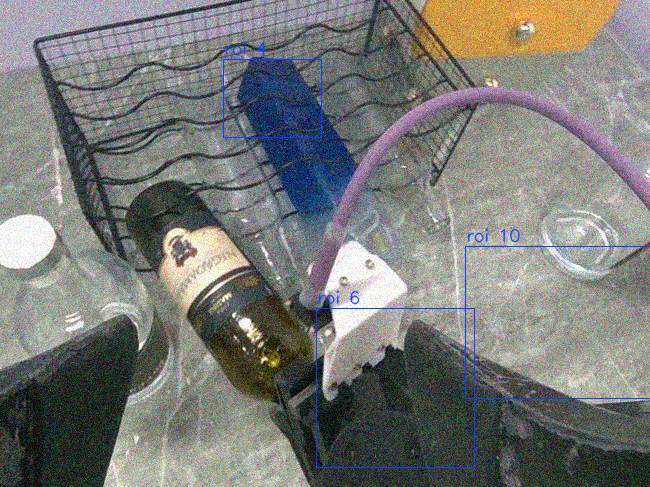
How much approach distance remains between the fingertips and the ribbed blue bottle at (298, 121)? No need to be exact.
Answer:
36 cm.
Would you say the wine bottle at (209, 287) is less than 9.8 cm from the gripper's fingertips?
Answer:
No.
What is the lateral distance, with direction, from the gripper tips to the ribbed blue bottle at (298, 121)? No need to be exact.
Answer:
1 cm right.
